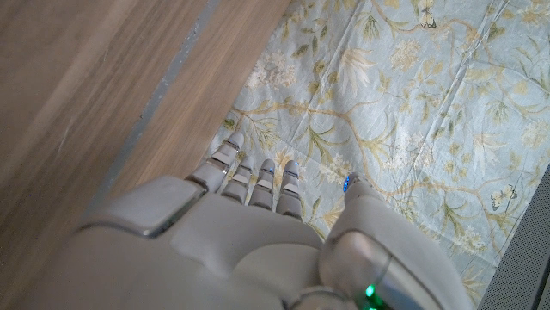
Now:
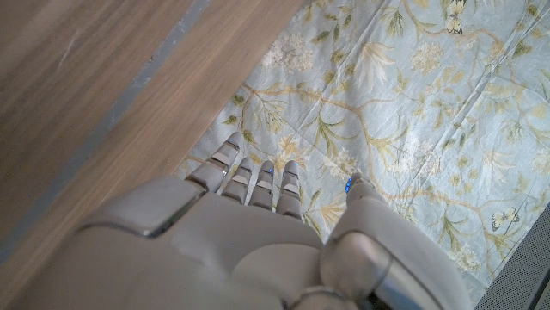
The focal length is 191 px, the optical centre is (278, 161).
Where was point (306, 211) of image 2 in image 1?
[309, 220]
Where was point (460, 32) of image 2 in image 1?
[433, 25]
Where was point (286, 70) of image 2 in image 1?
[272, 87]
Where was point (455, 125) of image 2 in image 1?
[441, 114]
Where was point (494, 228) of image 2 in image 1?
[494, 208]
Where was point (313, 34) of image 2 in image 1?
[293, 49]
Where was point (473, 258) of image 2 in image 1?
[479, 240]
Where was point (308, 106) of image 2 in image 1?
[298, 118]
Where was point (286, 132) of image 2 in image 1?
[279, 147]
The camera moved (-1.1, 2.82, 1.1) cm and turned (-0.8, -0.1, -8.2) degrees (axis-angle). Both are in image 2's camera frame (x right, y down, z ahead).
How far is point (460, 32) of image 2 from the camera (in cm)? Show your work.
In image 1: (433, 25)
Lens distortion: small, but non-square pixels can throw off triangulation
Depth ≈ 48.8 cm
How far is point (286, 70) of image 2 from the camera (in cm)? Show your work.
In image 1: (272, 87)
Lens distortion: small, but non-square pixels can throw off triangulation
Depth ≈ 47.2 cm
